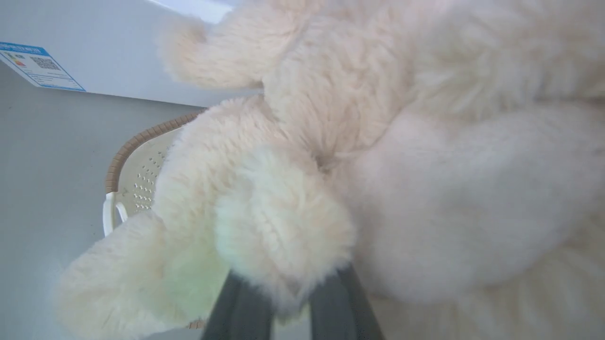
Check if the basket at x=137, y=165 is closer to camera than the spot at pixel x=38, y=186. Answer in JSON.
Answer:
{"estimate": true}
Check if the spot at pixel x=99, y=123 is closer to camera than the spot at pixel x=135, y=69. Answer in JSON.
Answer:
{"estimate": false}
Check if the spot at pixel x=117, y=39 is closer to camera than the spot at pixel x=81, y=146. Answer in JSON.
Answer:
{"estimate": true}
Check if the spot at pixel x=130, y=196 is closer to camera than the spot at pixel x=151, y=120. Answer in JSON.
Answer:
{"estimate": true}
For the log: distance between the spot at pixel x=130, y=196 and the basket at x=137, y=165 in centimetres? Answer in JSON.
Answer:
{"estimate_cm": 3.6}
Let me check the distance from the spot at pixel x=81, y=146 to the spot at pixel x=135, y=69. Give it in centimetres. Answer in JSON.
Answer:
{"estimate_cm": 16.9}
